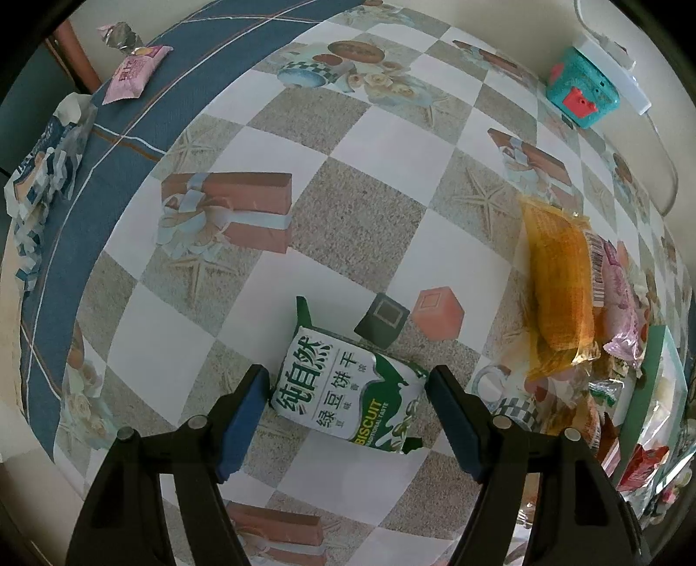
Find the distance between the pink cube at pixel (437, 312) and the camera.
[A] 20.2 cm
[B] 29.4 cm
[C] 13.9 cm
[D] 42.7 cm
C
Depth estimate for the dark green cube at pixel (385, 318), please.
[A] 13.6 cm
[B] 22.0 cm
A
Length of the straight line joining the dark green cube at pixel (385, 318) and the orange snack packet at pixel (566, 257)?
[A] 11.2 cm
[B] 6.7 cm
A
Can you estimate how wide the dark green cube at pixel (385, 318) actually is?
2.0 cm
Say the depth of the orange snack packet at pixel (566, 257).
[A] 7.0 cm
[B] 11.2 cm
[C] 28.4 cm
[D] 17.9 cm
B
